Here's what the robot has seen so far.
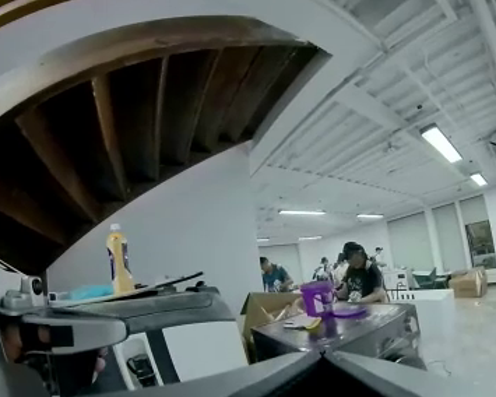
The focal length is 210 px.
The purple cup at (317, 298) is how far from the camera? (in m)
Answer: 0.86 m
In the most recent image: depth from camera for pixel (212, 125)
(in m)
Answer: 1.74 m
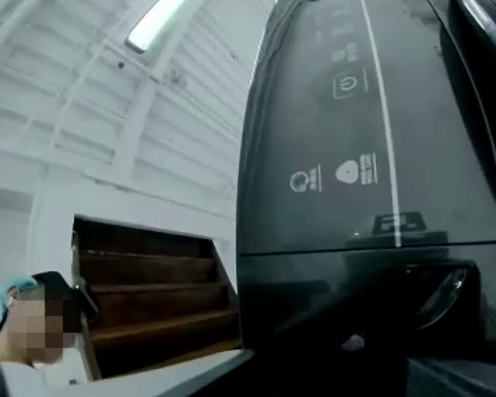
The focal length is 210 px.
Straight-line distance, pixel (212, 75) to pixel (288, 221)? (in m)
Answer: 3.14 m
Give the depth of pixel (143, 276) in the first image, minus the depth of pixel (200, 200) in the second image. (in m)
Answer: -0.75 m
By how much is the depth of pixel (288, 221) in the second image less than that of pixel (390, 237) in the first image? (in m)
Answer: 4.36 m
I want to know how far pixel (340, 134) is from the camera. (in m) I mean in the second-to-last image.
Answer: 2.47 m
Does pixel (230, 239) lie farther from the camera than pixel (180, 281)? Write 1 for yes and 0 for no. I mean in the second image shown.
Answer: 1
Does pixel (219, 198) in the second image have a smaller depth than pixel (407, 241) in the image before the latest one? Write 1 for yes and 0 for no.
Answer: 1
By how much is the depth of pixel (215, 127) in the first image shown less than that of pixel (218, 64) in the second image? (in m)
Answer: 1.11 m
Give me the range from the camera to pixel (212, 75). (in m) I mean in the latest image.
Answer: 2.77 m
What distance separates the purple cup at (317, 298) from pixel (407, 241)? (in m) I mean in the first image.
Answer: 4.69 m
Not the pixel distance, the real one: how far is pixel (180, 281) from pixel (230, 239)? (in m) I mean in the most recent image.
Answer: 0.68 m
